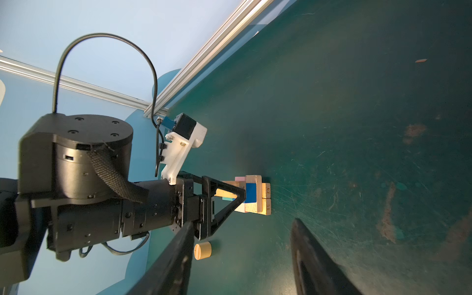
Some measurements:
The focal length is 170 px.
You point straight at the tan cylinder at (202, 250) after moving 77 mm to the left and 301 mm down.
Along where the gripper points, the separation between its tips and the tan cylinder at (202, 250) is 166 mm.
